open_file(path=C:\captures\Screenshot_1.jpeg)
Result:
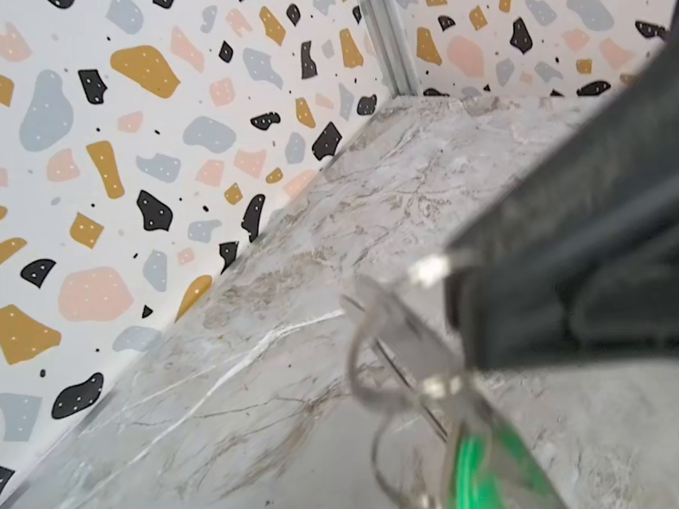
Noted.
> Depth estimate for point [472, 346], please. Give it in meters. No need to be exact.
0.06
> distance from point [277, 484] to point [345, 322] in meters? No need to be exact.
0.14
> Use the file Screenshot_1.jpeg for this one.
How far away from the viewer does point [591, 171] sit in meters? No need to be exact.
0.06
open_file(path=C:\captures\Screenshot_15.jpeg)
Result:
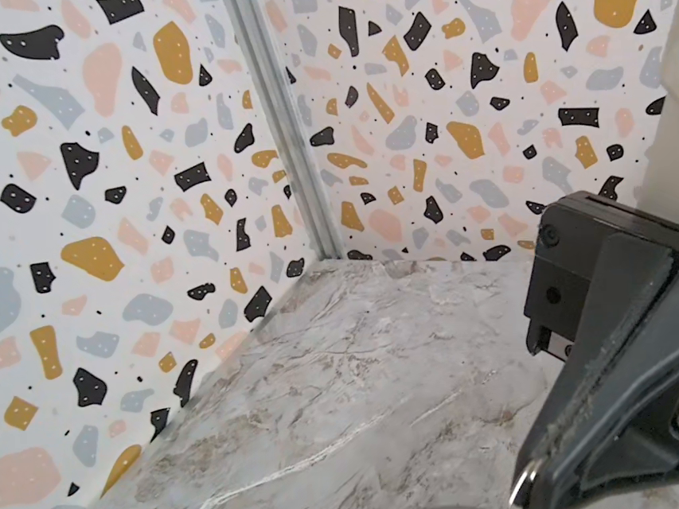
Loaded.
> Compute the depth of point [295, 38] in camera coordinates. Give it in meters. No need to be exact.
0.81
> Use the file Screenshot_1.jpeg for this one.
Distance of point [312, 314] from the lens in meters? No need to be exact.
0.51
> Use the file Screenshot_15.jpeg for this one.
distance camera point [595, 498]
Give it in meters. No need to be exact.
0.12
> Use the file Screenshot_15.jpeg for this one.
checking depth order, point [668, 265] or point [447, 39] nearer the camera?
point [668, 265]
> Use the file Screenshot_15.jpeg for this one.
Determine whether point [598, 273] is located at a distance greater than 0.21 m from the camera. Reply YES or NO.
NO
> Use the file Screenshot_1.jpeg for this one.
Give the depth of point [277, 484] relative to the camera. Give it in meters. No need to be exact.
0.40
